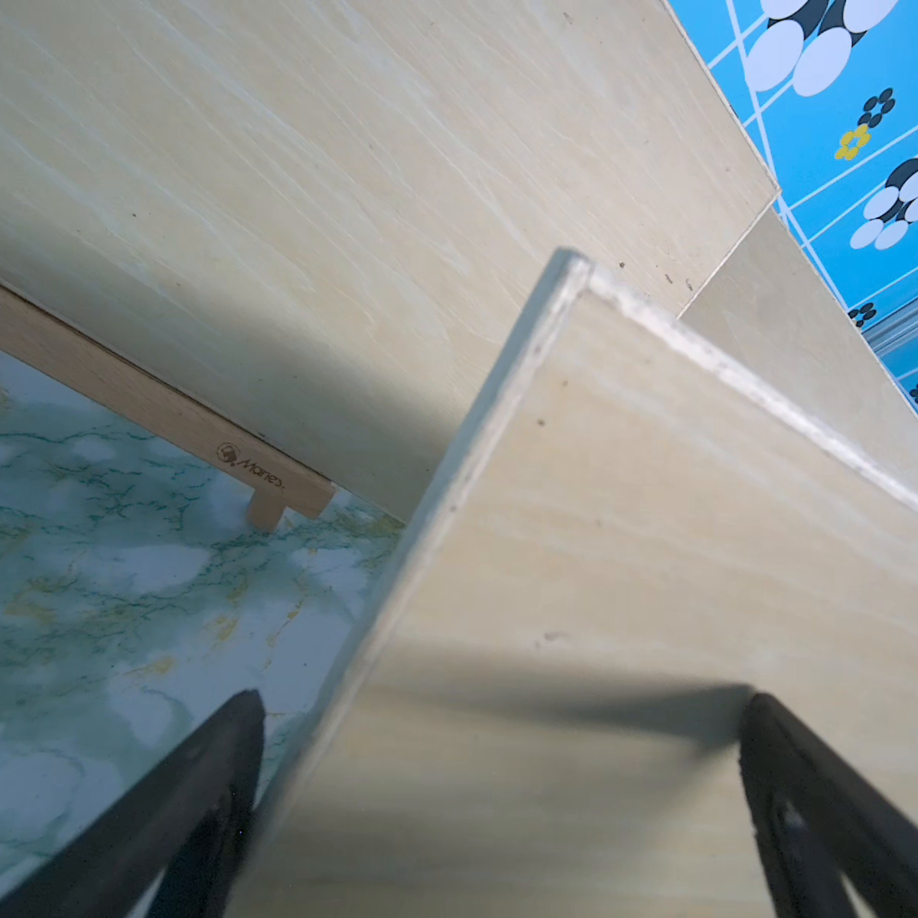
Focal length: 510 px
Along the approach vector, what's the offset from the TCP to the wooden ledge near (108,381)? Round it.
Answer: Roughly 6 in ahead of the tips.
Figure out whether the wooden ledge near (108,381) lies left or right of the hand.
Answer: Left, judging by the image.
